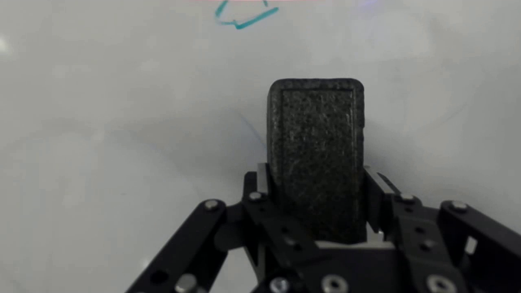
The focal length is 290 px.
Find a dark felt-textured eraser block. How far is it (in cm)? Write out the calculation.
Position in the image: (315, 106)
Edge pixels: (268, 161), (363, 160)
Apparent size = sqrt((363 - 268)**2 + (161 - 160)**2) = 95 px
Physical size ~ 4.6 cm
Depth = focal length * physical size / apparent size = 290 * 4.6 / 95 = 14.0 cm
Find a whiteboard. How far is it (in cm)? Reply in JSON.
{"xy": [138, 77], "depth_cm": 21.7}
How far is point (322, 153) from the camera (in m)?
0.144
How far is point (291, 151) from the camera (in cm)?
14.3
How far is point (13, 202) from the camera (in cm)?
21.6
